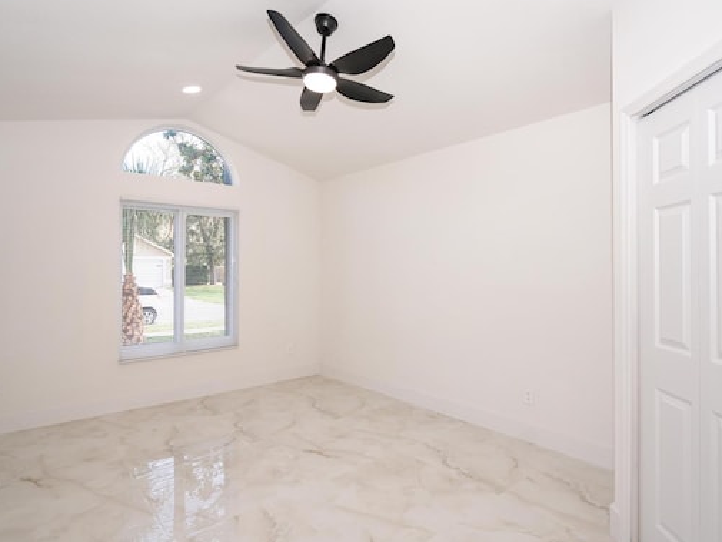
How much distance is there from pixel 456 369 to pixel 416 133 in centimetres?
223

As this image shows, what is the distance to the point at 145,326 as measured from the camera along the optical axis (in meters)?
4.64

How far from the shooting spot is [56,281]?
397cm

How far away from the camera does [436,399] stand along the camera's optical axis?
14.2 feet

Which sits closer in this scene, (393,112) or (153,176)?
(393,112)

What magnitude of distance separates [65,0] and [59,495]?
2.77m

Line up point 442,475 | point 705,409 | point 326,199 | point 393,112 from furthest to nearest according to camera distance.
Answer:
1. point 326,199
2. point 393,112
3. point 442,475
4. point 705,409

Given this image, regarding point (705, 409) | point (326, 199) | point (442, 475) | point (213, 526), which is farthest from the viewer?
point (326, 199)

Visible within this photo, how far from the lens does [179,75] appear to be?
11.0 ft

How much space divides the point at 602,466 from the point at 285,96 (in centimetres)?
381

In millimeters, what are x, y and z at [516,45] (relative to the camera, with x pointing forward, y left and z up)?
(2679, -949, 1378)

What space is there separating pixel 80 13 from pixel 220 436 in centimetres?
309

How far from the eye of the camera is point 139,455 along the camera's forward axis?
10.8ft

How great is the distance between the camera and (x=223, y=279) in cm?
522

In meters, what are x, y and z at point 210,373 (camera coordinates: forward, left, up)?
(4.93, 1.69, -1.15)

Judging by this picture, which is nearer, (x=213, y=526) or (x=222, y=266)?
(x=213, y=526)

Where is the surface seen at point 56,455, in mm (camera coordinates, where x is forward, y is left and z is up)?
(3266, 2272, -1374)

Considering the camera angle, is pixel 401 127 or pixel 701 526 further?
pixel 401 127

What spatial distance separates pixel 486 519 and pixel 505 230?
223 centimetres

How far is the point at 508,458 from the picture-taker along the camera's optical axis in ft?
10.7

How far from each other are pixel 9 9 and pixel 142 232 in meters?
2.69

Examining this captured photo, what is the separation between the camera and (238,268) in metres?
5.17

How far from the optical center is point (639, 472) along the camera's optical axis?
7.01 ft
